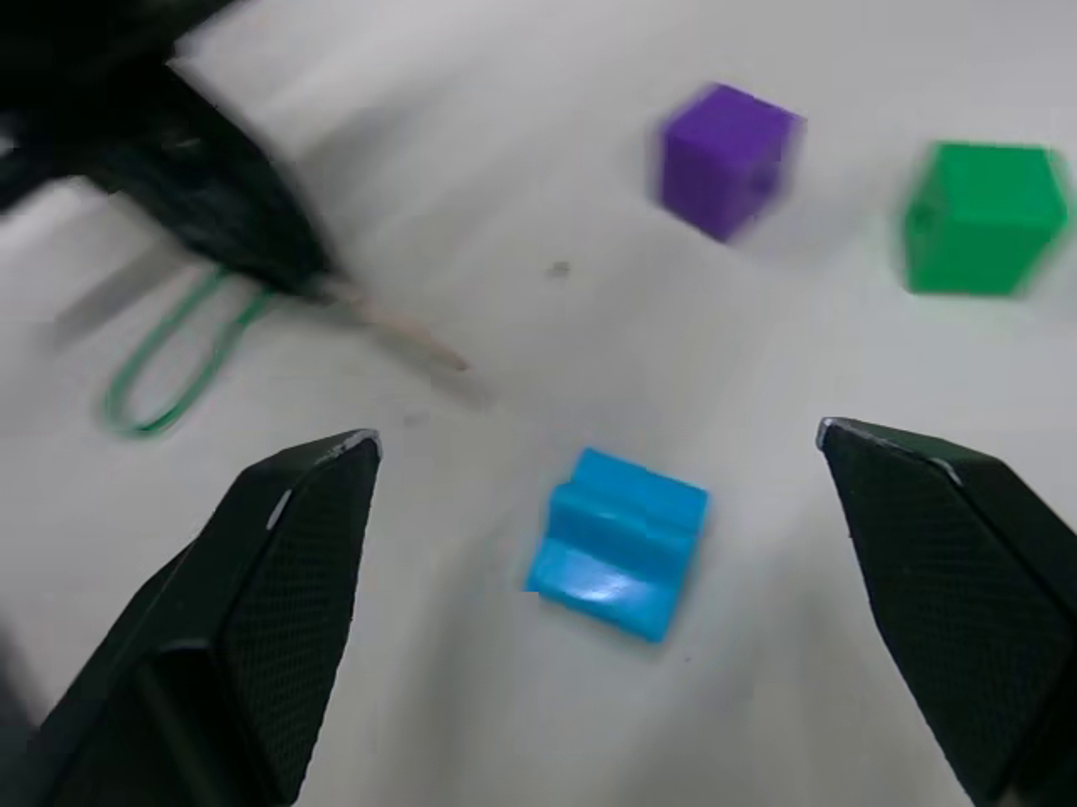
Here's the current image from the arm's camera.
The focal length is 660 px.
**If the lime green block @ (985, 214) and the purple block @ (727, 142) traded places, would the purple block @ (727, 142) end up to the left or right of the lime green block @ (985, 214)?**
Right

**Switching this landscape shot to portrait by rotating it 90 degrees to the right, is the purple block @ (727, 142) below or above the lime green block @ (985, 214)?**
Above

